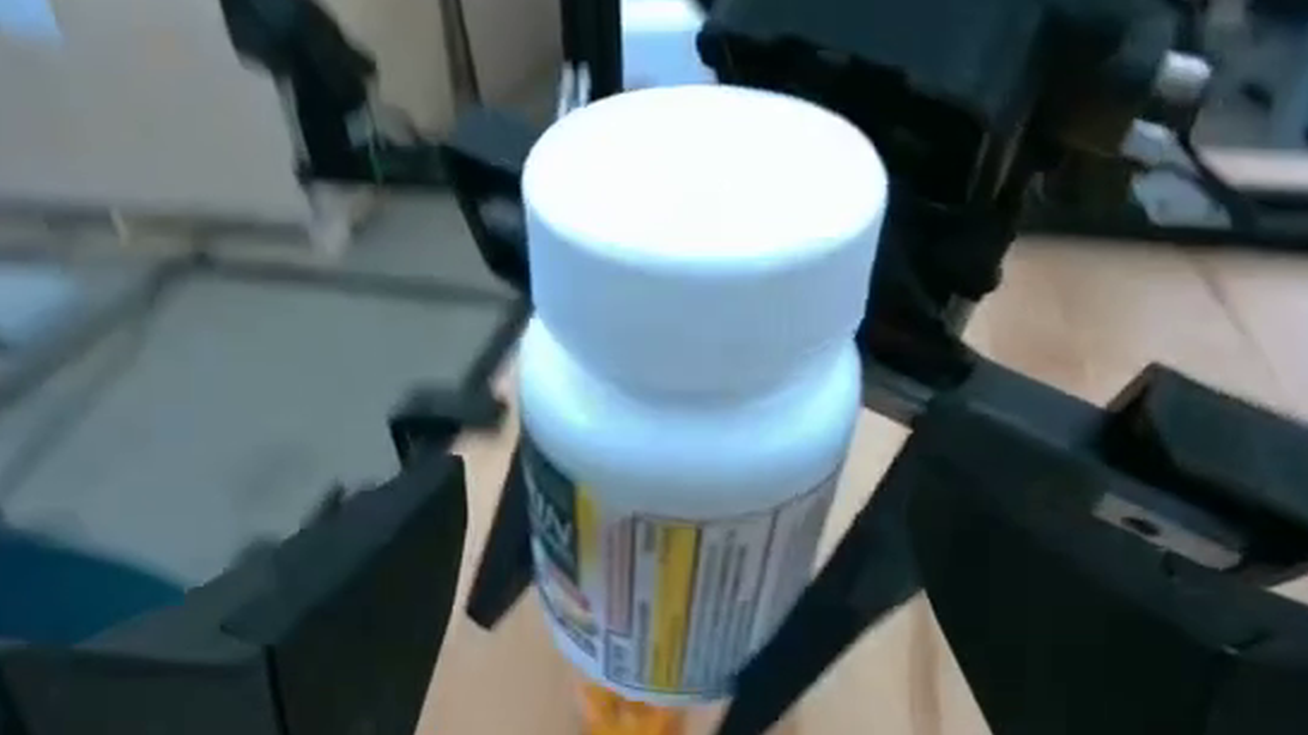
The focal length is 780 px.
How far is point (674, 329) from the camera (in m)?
0.08
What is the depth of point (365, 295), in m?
2.14
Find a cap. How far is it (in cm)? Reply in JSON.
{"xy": [645, 214], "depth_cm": 8.3}
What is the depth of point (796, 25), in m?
0.12
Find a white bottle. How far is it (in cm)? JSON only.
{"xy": [736, 362], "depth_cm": 8.7}
